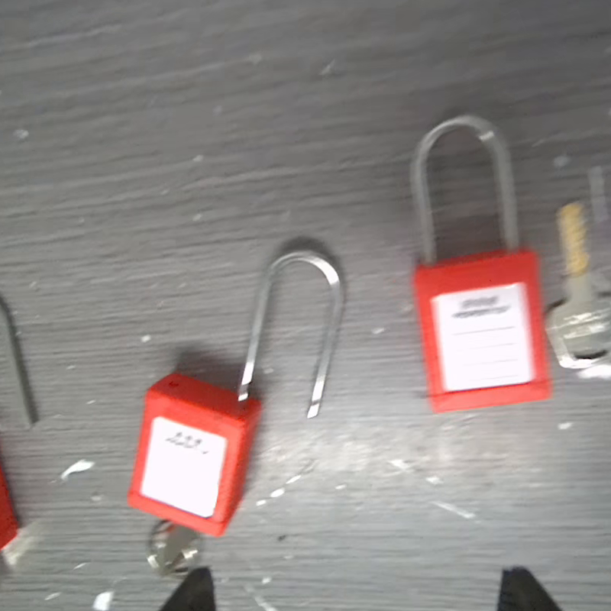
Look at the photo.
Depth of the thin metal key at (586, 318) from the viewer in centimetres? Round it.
Roughly 18 cm.
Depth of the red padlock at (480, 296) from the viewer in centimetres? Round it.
Roughly 16 cm.
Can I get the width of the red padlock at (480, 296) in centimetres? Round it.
That'd be about 4 cm.
